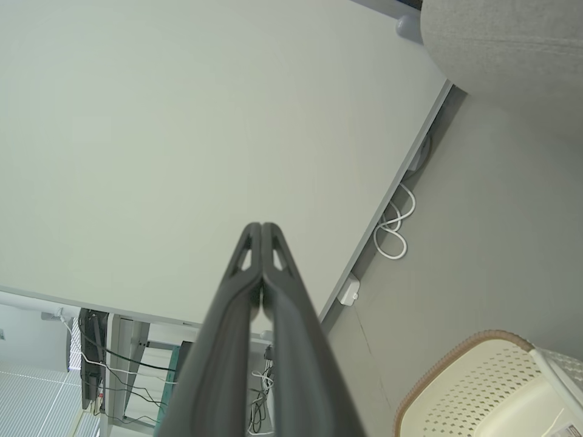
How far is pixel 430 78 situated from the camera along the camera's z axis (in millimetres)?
684

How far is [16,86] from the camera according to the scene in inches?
21.87

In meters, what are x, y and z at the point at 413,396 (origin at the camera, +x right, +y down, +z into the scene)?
(0.189, 0.278, 0.473)

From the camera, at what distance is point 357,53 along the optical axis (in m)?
0.63

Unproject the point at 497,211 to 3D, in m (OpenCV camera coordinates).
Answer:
(0.393, -0.013, 0.593)

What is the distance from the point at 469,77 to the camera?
1.061 feet

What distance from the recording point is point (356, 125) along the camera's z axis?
0.71 meters

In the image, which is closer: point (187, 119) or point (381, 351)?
point (187, 119)

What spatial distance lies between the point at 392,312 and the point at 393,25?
2.230 feet

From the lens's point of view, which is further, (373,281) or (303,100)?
(373,281)

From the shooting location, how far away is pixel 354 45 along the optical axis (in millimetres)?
625

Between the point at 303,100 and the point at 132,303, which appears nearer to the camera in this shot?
the point at 303,100

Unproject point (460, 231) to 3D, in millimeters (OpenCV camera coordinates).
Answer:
(362, 28, 668)

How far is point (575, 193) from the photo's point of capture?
47.1cm

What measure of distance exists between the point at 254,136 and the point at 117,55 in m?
0.33

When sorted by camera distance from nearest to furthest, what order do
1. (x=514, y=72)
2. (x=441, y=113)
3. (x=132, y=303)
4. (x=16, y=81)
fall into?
(x=514, y=72) → (x=16, y=81) → (x=441, y=113) → (x=132, y=303)

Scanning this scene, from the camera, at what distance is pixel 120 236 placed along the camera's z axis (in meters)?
0.77

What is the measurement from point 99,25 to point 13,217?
542mm

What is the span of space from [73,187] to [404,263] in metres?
0.87

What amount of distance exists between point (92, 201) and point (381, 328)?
83.7 centimetres

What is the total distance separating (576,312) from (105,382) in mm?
1495

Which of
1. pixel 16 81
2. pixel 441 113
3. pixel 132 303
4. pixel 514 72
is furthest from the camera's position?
pixel 132 303

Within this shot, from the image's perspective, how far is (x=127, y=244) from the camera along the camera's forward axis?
0.79 meters
